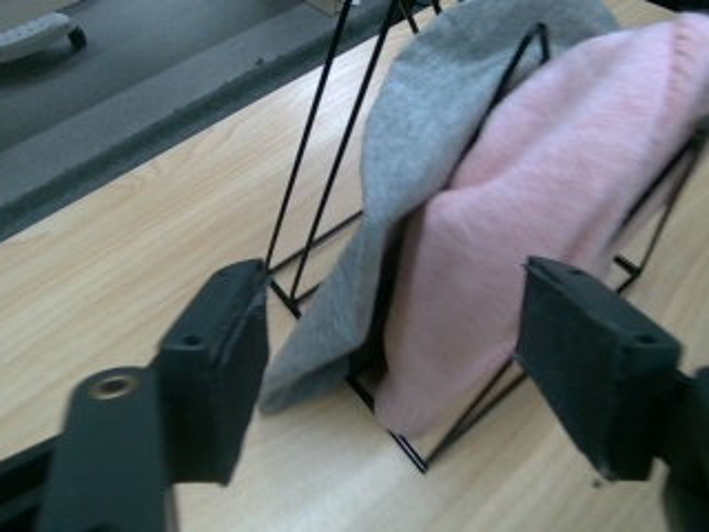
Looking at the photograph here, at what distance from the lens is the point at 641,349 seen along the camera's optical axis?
67mm

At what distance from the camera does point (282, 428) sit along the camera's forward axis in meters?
0.269

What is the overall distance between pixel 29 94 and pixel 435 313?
5.534ft

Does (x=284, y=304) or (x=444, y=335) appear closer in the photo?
(x=444, y=335)

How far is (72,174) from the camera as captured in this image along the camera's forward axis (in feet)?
4.014

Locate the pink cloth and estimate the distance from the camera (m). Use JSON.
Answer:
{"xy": [561, 189], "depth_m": 0.130}

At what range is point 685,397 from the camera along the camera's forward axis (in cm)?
6.5

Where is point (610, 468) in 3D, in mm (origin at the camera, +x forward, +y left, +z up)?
(74, -39, -31)

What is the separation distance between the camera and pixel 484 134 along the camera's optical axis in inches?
6.42

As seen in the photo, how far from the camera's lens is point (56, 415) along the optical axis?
0.279 m

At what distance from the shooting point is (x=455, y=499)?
246 millimetres

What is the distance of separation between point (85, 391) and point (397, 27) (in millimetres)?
501

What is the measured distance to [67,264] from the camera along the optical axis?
1.113 ft

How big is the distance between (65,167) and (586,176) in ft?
4.590

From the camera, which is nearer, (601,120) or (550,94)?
(601,120)

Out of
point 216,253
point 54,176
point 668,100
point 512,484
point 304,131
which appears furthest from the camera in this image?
point 54,176

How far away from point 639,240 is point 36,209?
4.235ft

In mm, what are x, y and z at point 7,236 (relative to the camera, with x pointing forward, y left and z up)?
(1122, 825, 71)
